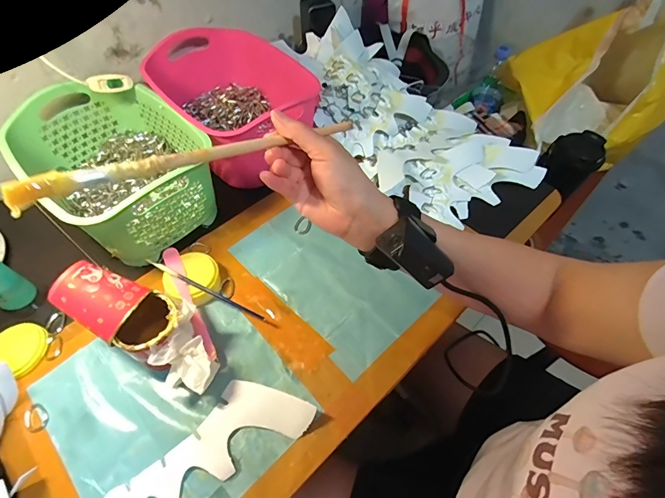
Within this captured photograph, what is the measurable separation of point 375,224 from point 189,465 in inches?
11.70

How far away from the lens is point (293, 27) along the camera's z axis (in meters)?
0.764

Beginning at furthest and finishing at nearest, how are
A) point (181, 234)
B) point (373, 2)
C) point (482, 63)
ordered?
1. point (482, 63)
2. point (373, 2)
3. point (181, 234)

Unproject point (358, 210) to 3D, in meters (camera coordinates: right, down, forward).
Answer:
(0.023, -0.034, 0.326)

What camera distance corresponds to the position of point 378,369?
16.57 inches

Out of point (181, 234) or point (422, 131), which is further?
point (422, 131)

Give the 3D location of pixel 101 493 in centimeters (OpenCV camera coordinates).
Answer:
(-22.1, 23.5, 35.4)

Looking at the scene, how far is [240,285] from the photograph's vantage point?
48.3 centimetres

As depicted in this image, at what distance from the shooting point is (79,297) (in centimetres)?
36.2

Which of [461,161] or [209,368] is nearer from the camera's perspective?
[209,368]

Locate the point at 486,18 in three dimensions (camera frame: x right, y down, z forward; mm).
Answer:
(480, -719, 1152)

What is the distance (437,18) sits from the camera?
2.867ft

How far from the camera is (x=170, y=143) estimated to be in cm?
56.4

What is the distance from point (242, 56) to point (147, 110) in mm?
185

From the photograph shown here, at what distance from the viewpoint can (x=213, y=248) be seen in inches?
20.22

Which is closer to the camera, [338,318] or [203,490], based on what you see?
[203,490]

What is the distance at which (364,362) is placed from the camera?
426 millimetres

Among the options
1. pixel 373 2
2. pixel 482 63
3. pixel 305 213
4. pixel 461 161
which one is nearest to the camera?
pixel 305 213

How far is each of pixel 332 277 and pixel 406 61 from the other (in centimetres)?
69.5

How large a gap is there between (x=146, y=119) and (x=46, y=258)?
254mm

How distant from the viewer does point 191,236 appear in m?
0.528

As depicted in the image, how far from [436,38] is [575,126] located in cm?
38.6

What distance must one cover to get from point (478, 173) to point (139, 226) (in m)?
0.492
